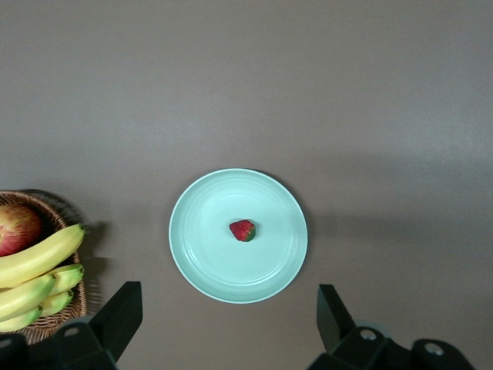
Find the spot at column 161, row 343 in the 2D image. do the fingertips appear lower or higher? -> higher
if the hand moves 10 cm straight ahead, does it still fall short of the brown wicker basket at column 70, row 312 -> yes
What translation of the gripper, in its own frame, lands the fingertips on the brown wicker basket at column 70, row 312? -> 28.1 cm to the left; 16.7 cm down; 30.3 cm forward
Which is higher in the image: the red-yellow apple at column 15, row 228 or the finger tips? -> the red-yellow apple at column 15, row 228
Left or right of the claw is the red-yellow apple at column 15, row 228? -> left
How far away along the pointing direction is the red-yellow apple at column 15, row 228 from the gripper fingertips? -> 24.5 cm
